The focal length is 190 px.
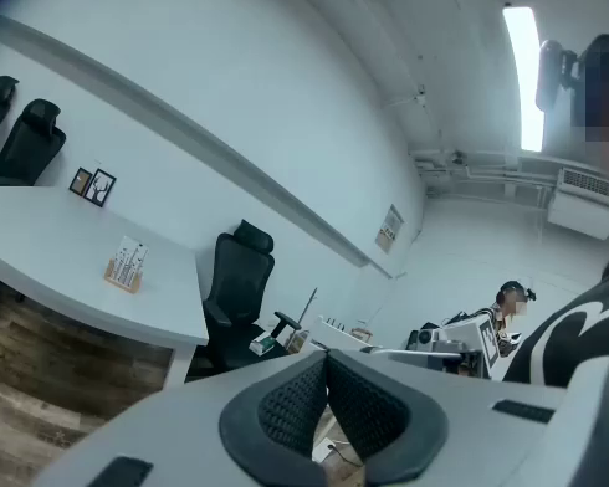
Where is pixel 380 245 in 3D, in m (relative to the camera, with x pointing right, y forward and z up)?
(0.916, 2.140, -0.011)

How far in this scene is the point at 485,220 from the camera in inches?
74.15

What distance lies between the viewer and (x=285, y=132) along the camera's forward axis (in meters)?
1.269

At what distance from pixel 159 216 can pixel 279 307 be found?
1.208m

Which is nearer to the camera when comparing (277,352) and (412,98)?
(277,352)

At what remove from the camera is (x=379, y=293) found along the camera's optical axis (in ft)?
7.808

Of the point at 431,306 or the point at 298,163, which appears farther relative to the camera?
the point at 431,306

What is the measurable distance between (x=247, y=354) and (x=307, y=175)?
129.2 cm

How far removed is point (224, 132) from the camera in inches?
41.40

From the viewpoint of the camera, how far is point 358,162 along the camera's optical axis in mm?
1701

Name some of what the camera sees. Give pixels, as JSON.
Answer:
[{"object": "holder", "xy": [124, 266]}]

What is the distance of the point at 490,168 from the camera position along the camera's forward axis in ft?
5.282

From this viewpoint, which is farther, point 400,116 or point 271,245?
point 400,116

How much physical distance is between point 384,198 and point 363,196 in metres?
0.377

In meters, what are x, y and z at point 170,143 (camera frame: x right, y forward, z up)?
(-0.846, 1.016, 0.641)

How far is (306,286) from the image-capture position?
180.9 cm

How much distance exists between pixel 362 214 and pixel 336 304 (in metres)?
1.078

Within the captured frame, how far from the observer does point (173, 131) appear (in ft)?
3.285
